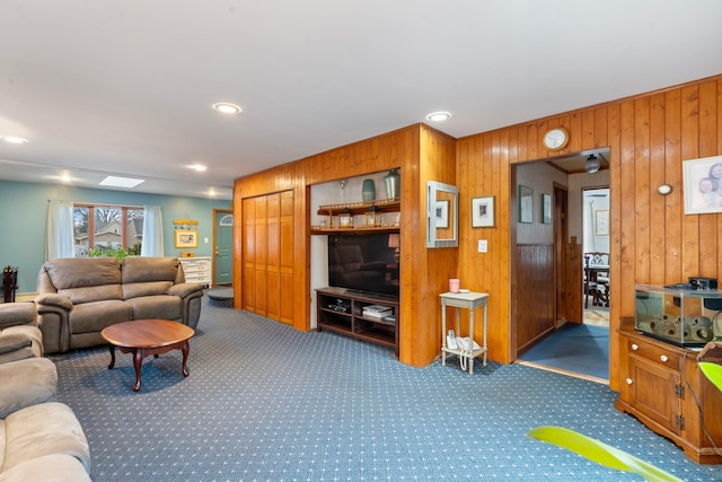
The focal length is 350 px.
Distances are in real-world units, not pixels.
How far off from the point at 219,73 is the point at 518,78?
2075 mm

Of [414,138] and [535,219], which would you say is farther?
[535,219]

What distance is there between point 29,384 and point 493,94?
3416mm

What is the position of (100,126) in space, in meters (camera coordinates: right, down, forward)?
(-2.56, -1.12, 3.41)

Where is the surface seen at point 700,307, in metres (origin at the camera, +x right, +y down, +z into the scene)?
(2.11, 0.41, 2.15)

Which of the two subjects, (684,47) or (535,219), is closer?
(684,47)

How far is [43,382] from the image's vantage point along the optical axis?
5.90ft

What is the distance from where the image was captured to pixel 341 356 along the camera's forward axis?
3.72m

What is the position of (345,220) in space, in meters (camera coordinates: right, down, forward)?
(-0.19, -0.26, 4.39)

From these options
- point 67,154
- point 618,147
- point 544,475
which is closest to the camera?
point 544,475

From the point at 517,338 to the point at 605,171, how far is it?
2.93 metres

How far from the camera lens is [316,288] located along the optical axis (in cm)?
478

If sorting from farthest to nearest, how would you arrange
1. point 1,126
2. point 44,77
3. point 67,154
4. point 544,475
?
1. point 67,154
2. point 1,126
3. point 44,77
4. point 544,475

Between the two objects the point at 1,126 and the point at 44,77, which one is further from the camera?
the point at 1,126

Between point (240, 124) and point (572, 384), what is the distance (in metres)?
3.84

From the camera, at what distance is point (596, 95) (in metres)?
2.70

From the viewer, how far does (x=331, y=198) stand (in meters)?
4.79

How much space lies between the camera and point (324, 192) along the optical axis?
188 inches

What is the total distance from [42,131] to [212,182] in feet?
10.2

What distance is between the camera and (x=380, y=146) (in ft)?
12.2

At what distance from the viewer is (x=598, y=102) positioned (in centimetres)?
283

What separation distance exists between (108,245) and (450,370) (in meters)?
8.11

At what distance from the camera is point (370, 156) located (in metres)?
3.81
